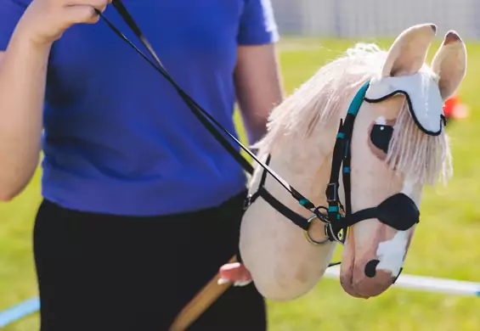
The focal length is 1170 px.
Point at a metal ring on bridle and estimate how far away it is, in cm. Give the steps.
Pixel: (310, 238)
Edge pixels: (309, 218), (318, 244)
Span in the image = √((318 - 309)² + (244 - 218)²) = 28 px
Physical span ≈ 3.8 cm
Depth = focal length · physical span / span in the image = 1170 · 3.8 / 28 = 158.8 cm
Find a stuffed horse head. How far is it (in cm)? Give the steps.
Pixel: (372, 169)
Edge pixels: (275, 299), (433, 26)
Span in the image = √((433 - 275)² + (299 - 26)²) = 315 px
Physical span ≈ 40.4 cm
Depth = focal length · physical span / span in the image = 1170 · 40.4 / 315 = 150.1 cm
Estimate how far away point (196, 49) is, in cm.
176.0
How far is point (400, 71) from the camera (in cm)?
147.9
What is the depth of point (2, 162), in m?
1.642
